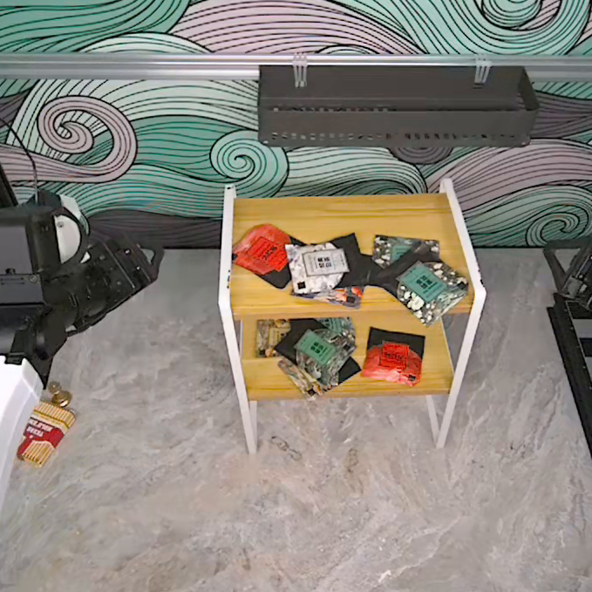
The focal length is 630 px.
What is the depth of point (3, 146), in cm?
110.6
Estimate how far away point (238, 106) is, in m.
1.05
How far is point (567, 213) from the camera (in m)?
1.22
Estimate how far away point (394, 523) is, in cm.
89.4
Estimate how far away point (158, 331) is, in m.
1.11
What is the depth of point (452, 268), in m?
0.74
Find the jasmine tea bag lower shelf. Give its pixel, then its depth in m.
(318, 355), 0.863 m
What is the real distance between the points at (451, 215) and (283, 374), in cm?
30.4
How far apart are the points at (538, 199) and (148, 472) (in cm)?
84.8
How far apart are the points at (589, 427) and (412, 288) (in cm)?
46.0
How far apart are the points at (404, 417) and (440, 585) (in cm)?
26.0
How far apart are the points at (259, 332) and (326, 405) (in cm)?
19.9
